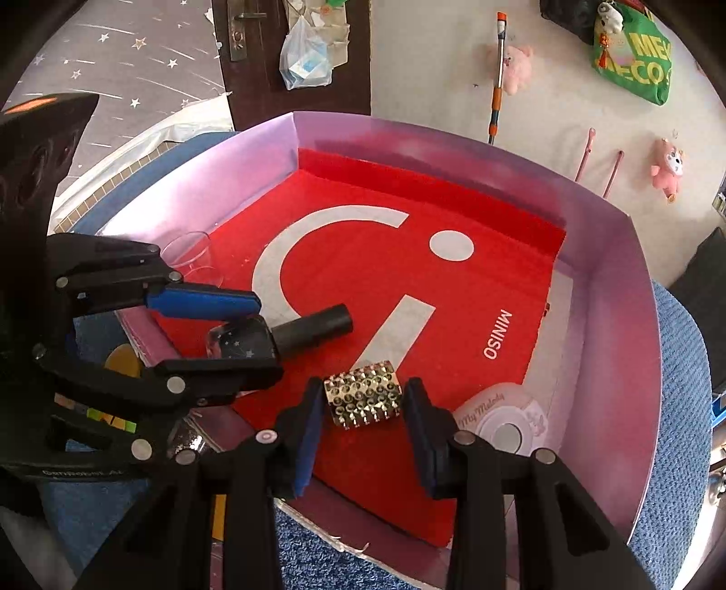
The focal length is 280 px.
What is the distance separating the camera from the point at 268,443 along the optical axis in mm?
73

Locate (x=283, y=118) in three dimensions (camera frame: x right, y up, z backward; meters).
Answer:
(-0.077, 0.190, -0.212)

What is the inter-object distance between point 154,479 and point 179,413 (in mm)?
29

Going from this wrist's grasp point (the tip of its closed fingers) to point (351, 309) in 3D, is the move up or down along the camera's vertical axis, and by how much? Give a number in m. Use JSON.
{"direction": "up", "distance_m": 0.039}

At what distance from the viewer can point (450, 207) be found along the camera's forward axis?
197 millimetres

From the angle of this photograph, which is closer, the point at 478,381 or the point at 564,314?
the point at 478,381

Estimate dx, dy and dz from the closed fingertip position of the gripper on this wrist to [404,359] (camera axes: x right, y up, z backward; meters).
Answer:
(0.020, 0.014, -0.011)

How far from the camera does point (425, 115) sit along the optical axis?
103.8cm

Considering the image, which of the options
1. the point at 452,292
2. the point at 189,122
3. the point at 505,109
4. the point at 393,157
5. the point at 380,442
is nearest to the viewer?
the point at 380,442

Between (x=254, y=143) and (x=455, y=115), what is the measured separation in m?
1.161

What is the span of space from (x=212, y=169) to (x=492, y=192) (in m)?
0.225

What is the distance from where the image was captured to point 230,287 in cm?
17.2

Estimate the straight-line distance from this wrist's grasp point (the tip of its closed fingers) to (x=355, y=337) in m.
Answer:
0.032

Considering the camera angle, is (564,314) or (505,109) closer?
(564,314)

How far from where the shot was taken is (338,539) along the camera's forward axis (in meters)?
0.064

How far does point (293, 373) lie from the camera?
0.137m

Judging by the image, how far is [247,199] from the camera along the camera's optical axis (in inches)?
9.00

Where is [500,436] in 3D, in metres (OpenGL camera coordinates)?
(0.053, -0.047, -0.091)

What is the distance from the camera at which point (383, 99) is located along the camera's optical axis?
3.537 feet

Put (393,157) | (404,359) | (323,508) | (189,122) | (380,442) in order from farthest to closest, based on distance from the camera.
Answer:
(189,122)
(393,157)
(404,359)
(380,442)
(323,508)

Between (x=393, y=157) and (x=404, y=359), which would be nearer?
(x=404, y=359)

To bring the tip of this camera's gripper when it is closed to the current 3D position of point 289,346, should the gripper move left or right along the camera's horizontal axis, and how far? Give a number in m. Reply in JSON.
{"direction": "left", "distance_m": 0.037}

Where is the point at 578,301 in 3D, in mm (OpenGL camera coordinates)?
(155, 10, -157)

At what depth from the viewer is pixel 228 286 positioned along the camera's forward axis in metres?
0.173

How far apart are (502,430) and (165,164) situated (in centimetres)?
59.2

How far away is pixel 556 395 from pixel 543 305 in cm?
5.8

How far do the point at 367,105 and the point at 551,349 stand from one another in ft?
4.813
